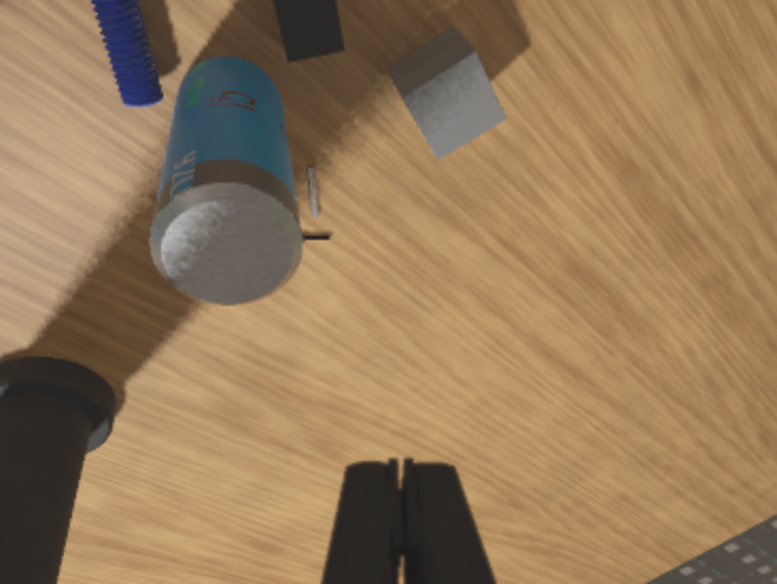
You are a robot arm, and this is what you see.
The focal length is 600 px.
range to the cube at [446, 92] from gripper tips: 0.228 metres.
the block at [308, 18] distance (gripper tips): 0.229 metres.
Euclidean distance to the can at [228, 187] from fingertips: 0.129 metres.
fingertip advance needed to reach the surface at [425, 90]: 0.223 metres.
